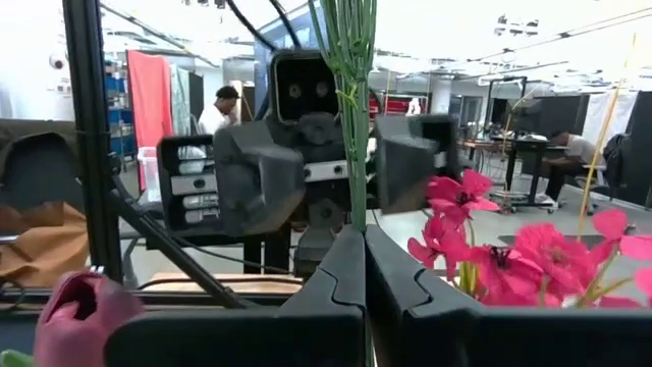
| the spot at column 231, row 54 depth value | 4.73m. |
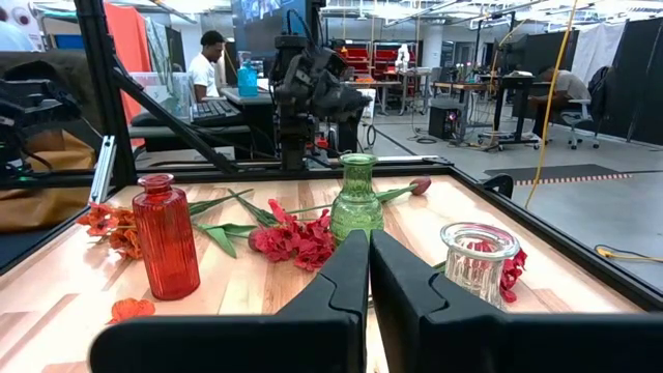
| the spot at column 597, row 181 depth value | 3.38m. |
